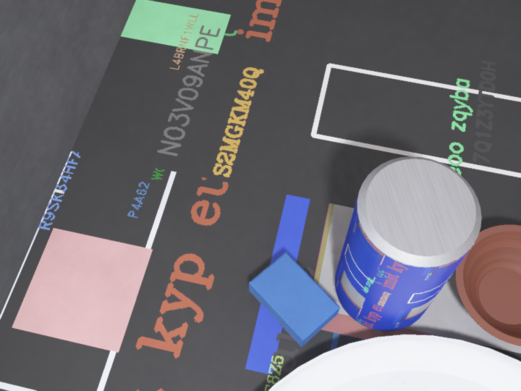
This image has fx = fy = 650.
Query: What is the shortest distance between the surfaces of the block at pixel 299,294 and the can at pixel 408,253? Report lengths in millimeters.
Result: 5 mm
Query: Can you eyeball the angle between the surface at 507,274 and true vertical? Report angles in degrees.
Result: 90 degrees
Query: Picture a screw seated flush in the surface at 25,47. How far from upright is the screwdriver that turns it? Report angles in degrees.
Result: 90 degrees
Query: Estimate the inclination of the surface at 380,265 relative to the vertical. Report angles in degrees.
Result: 0 degrees
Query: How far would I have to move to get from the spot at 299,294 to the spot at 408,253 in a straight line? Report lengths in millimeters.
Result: 116 mm
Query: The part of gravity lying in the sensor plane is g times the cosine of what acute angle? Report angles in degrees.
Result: 62 degrees
